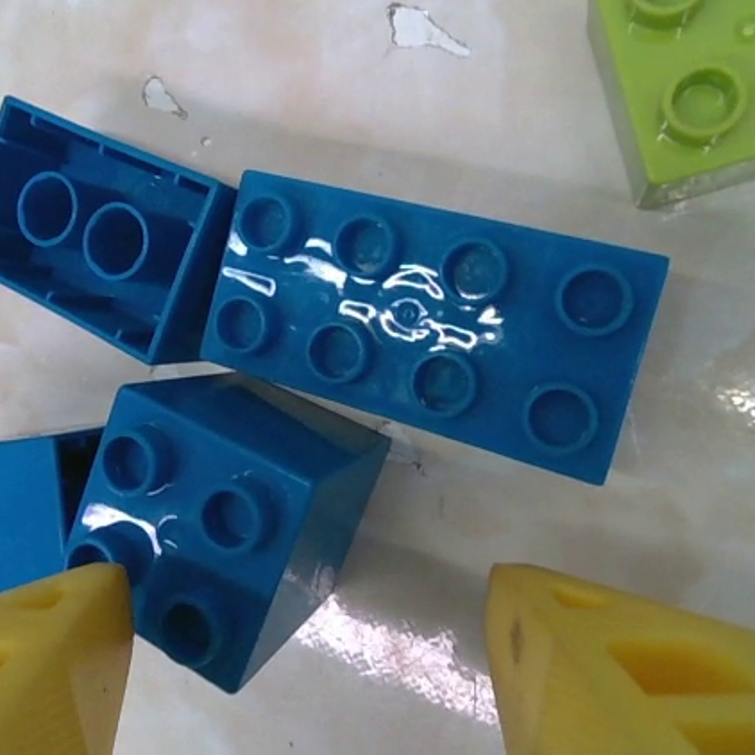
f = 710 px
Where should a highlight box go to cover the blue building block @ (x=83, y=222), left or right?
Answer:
left
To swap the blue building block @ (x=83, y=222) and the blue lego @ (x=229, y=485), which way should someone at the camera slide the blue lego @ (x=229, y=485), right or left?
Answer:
left
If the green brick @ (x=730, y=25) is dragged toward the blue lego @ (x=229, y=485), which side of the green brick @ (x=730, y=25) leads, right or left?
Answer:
left
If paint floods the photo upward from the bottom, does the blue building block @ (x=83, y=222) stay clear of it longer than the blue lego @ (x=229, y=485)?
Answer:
yes
